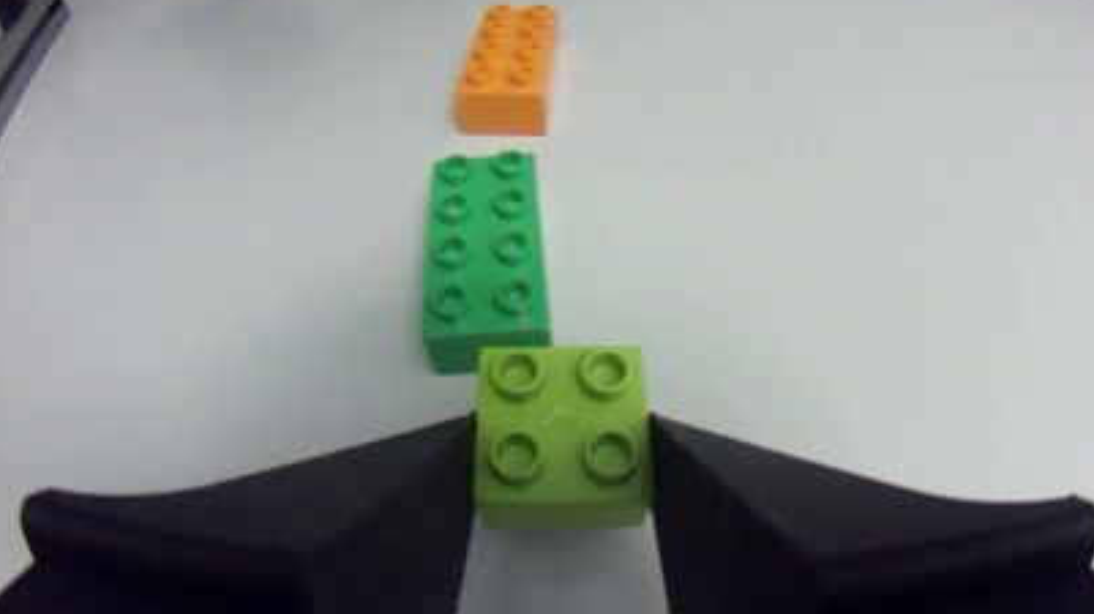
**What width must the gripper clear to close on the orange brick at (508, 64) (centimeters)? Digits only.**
3.0

